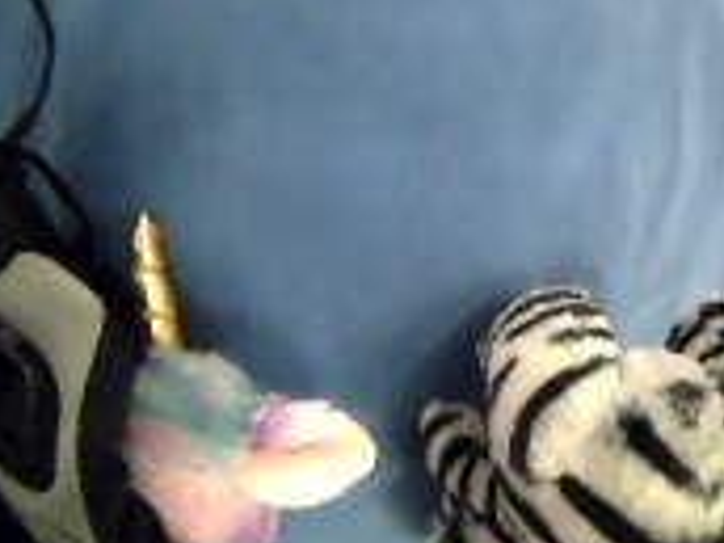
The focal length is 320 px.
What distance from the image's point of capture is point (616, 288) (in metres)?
0.109

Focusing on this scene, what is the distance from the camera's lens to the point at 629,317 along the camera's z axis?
0.380 ft

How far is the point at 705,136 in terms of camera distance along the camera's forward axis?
0.084 m

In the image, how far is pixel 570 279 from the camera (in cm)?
10.5

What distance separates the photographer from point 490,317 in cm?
10.7
